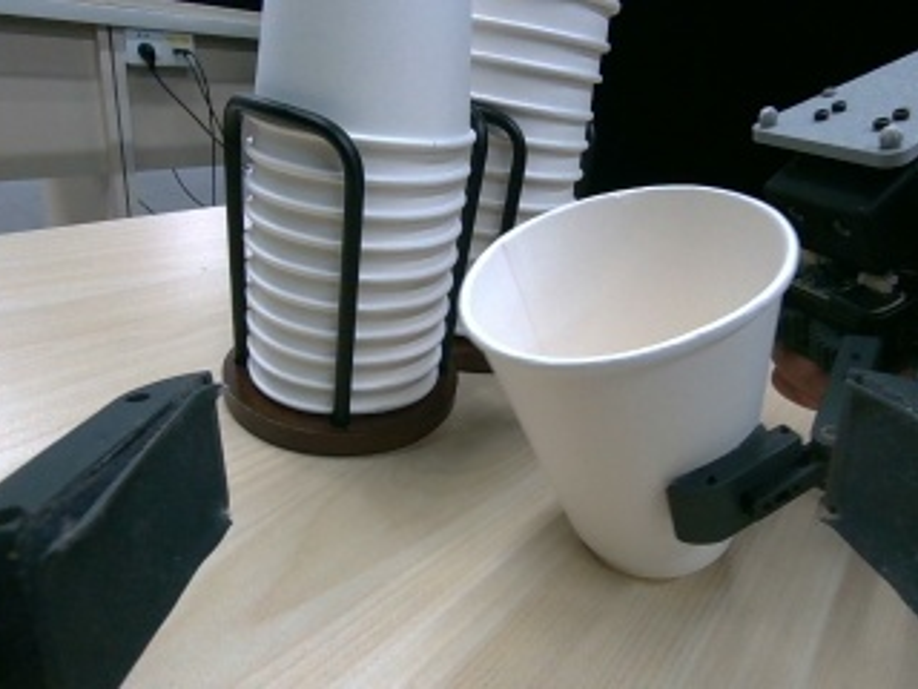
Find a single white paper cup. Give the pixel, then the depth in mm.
column 629, row 368, 151 mm
